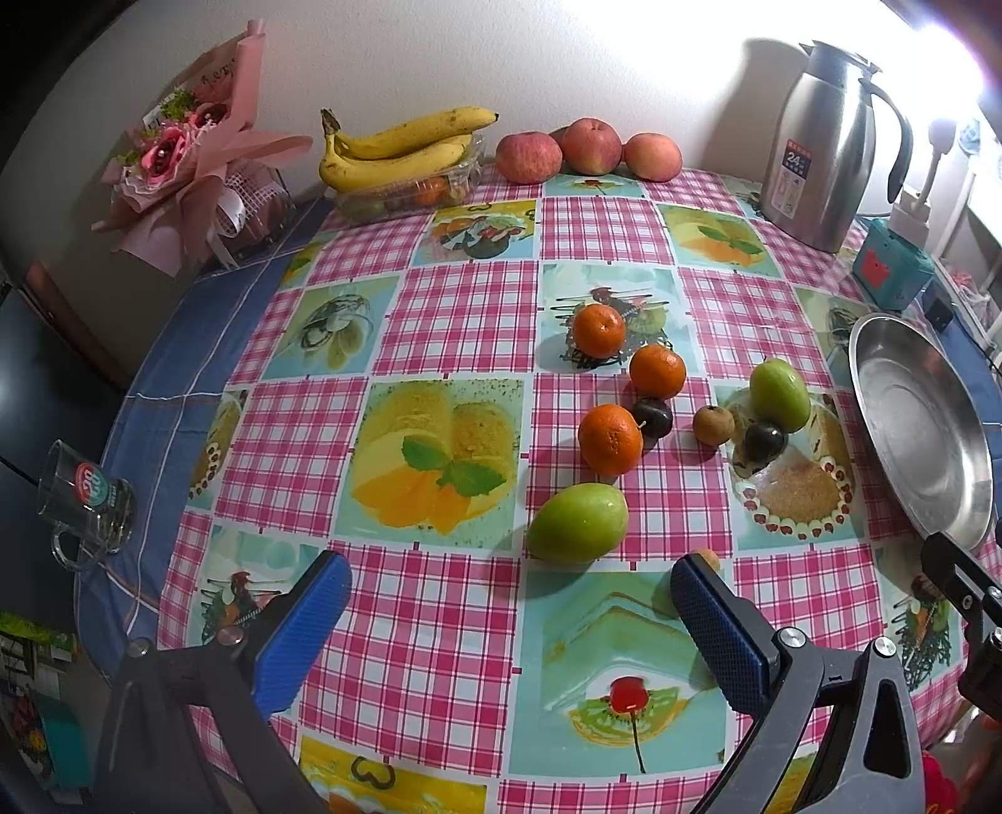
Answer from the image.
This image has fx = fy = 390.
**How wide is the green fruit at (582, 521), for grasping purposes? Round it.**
0.05 m

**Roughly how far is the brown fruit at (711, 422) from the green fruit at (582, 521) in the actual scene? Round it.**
0.10 m

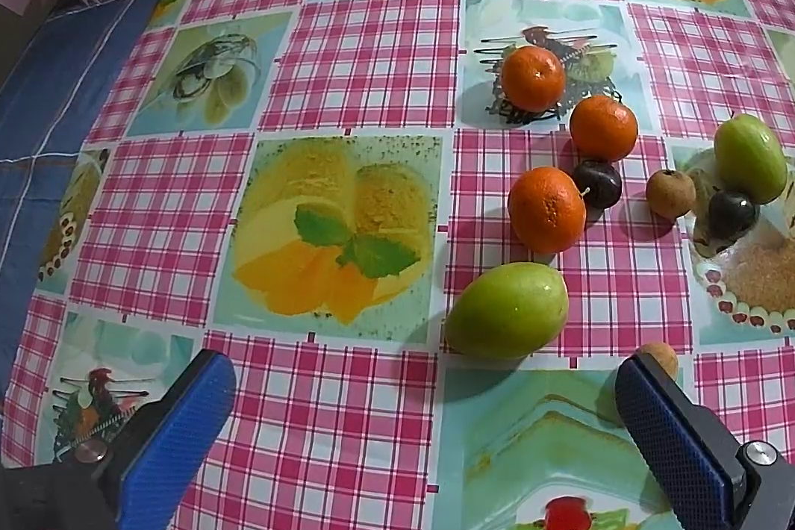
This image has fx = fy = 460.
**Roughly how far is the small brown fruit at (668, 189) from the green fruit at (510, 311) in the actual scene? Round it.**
0.10 m

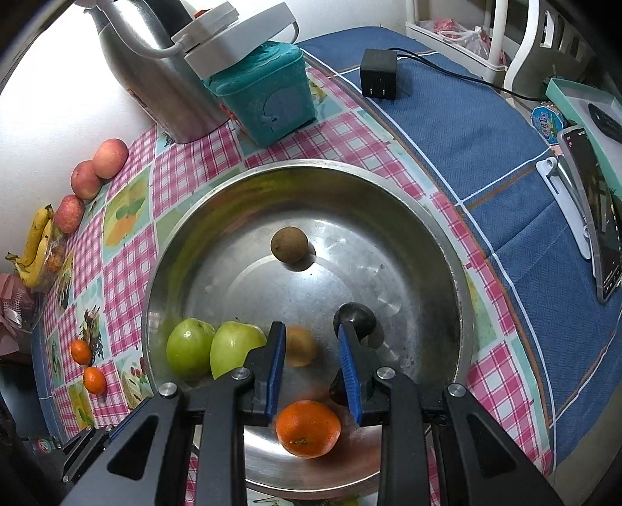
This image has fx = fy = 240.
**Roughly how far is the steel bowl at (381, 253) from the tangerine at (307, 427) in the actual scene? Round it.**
0.12 m

